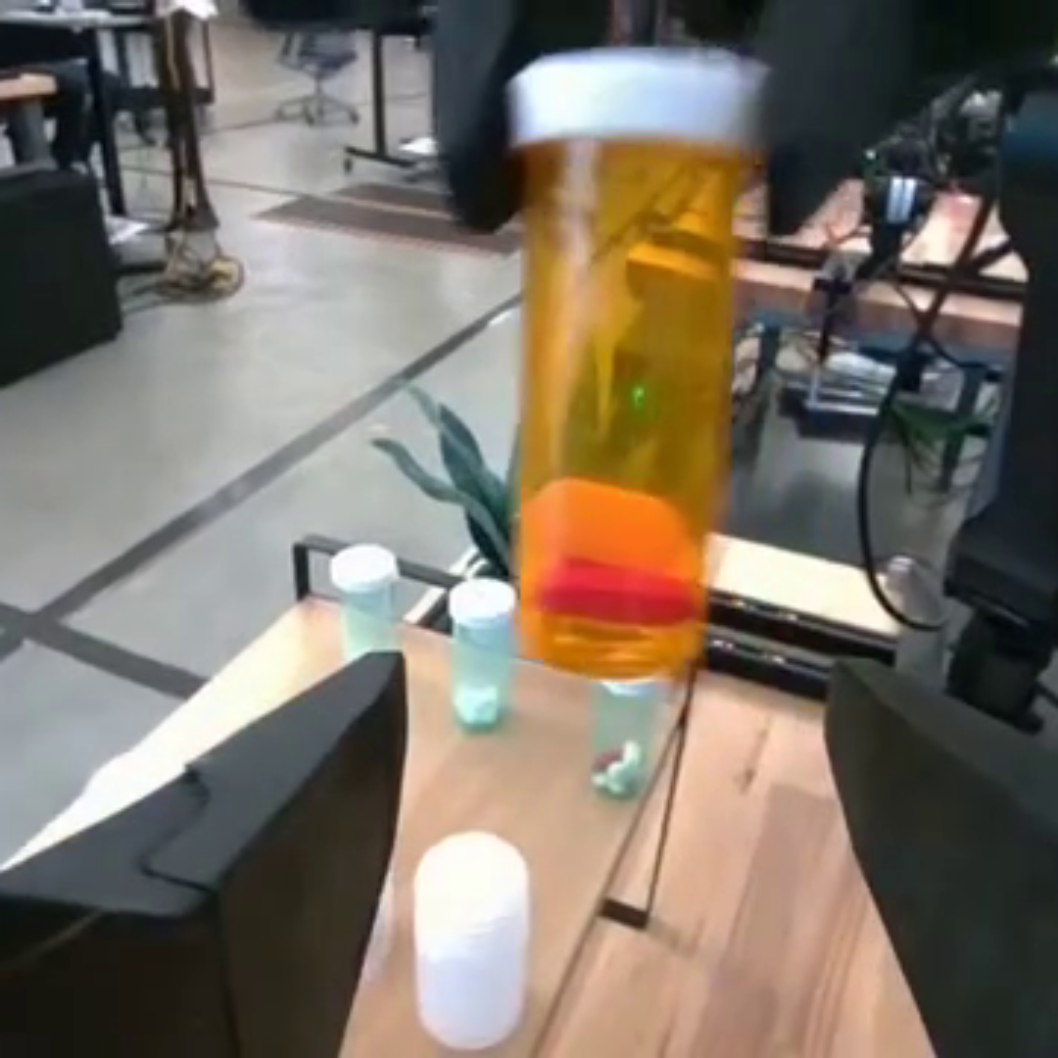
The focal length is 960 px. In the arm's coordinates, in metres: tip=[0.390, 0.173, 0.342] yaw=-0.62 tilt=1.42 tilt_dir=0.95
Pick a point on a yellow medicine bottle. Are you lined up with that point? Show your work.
Yellow medicine bottle: at (633, 116)
Going straight down, the gripper lands at: (637, 703)
Offset right in the image ≈ -0.003 m
Offset up in the image ≈ 0.023 m
Image right, in the arm's axes = (cos(yaw), sin(yaw)) = (cos(-0.62), sin(-0.62)) = (0.814, -0.581)
Image up, in the arm's axes = (-sin(yaw), cos(yaw)) = (0.581, 0.814)
Move = offset right * image right + offset up * image up = -0.003 * (0.814, -0.581) + 0.023 * (0.581, 0.814) = (0.011, 0.020) m
New position = tip + move = (0.390, 0.173) + (0.011, 0.020) = (0.401, 0.193) m
Distance to move = sqrt(0.011^2 + 0.020^2) = 0.023 m
Lined up (within 0.02 m)? 0.023 >= 0.02, so no
